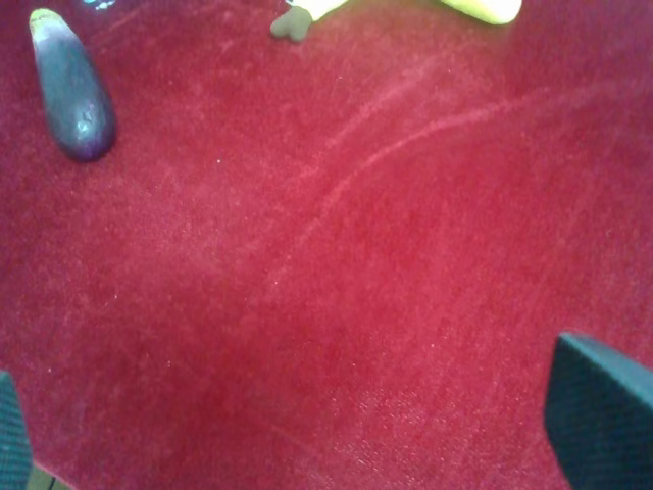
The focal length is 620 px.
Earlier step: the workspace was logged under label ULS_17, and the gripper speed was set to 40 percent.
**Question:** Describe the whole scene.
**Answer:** A red, velvety cloth fills most of the view, with a few pale streaks across it. A dark purple eggplant lies at the upper left, and parts of some yellow things show at the top edge. Dark, ridged gripper fingers come in at the lower left and lower right.

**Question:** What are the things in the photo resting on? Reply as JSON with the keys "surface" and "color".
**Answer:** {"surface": "velvety cloth", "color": "red"}

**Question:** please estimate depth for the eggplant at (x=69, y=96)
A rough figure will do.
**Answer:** 409mm.

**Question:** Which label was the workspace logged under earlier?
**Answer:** The workspace was logged under label ULS_17.

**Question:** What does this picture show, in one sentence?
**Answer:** It shows a robot gripper's view of a mostly bare red surface, with an eggplant and some partly visible yellow things near the top.

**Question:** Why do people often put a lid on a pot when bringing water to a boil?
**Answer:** A lid keeps heat in, so the water boils sooner.

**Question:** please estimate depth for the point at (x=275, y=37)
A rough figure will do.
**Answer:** 492mm.

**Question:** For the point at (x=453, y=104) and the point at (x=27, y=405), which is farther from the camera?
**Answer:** The point at (x=453, y=104).

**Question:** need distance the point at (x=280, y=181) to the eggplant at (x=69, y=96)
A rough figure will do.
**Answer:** 145mm.

